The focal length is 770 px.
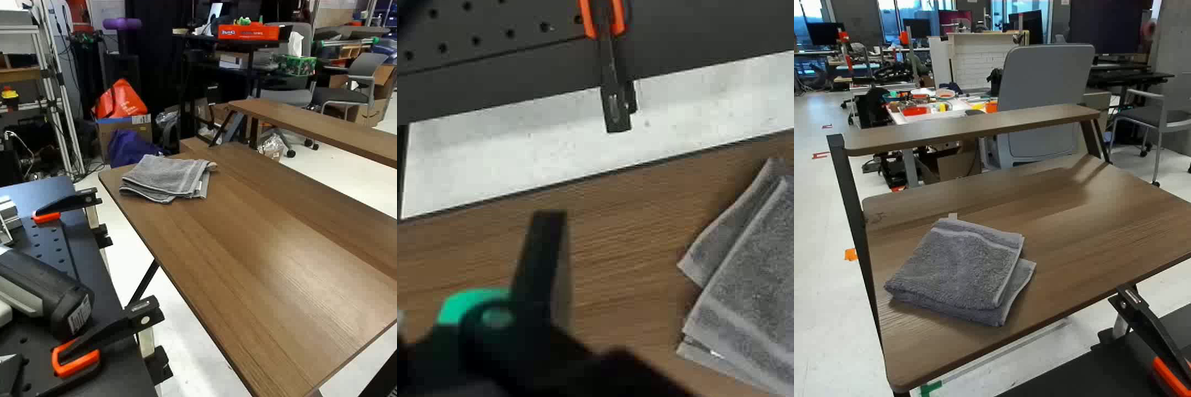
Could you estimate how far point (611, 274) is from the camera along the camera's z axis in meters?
0.679

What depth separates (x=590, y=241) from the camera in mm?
672

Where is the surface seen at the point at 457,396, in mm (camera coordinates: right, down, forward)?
(-20, 28, 114)

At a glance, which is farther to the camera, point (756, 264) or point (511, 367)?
point (756, 264)

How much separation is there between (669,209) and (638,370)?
0.564 metres

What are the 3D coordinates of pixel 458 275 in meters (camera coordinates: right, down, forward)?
(-0.119, 0.067, 0.692)

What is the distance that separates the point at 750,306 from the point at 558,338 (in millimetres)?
570

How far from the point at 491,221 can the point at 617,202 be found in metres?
0.111

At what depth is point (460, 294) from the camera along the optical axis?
27.24 inches

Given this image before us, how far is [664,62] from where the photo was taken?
62.7 cm

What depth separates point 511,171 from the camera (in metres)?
1.404

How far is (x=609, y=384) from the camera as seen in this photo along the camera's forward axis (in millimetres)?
93

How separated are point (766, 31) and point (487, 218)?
0.284 metres

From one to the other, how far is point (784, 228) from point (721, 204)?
0.056 m

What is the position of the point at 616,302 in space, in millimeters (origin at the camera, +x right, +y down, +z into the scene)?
(20, 91, 686)

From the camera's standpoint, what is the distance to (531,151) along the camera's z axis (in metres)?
1.390

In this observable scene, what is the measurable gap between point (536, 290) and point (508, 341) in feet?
0.057

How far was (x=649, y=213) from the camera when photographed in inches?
25.95

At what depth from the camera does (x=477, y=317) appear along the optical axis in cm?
11.5
